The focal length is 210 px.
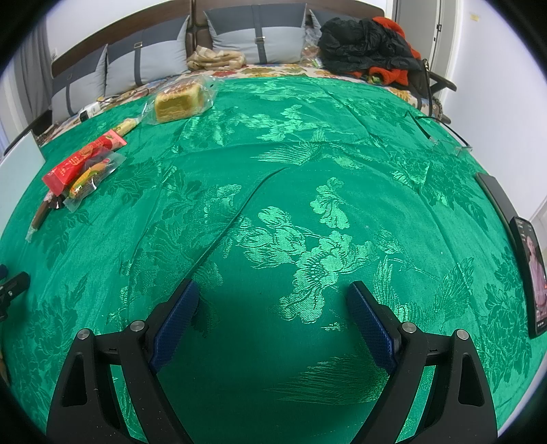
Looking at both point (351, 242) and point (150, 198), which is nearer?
point (351, 242)

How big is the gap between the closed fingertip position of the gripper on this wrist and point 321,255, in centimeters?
3.6

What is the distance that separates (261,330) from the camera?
10.3 cm

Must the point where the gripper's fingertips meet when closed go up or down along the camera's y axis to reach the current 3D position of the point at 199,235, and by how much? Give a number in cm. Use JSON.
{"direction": "up", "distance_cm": 3.0}

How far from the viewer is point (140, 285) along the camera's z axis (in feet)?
0.379

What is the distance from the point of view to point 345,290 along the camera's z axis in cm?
11.6

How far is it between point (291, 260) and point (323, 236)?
0.095 feet

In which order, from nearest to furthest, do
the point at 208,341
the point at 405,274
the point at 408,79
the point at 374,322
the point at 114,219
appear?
1. the point at 374,322
2. the point at 208,341
3. the point at 405,274
4. the point at 114,219
5. the point at 408,79

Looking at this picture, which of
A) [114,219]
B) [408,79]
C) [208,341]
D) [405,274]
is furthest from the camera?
[408,79]

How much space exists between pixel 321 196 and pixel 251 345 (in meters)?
0.118

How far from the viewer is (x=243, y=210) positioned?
0.502 ft

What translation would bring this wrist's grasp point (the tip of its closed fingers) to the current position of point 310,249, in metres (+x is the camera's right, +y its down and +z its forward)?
(0.024, -0.022, 0.004)

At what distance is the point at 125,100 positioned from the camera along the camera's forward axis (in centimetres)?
66.6

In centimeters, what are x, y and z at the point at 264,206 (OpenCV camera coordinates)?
(-0.4, -1.4, 15.5)

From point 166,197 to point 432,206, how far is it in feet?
0.797

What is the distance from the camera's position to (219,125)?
0.240 metres

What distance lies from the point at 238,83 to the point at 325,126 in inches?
10.25

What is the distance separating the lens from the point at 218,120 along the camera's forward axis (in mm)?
251

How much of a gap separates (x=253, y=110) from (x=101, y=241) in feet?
0.827

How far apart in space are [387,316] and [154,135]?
0.319 metres

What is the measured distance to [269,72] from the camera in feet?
2.470

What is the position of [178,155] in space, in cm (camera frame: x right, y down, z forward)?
(-9.9, -7.5, 20.2)

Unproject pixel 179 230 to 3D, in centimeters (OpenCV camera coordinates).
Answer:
(-6.5, 0.3, 14.2)

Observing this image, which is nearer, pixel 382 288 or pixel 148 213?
pixel 382 288

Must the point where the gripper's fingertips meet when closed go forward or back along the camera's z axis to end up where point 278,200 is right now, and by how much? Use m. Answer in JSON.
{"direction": "forward", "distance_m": 0.029}

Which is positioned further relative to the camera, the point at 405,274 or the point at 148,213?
the point at 148,213

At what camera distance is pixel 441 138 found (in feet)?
0.859
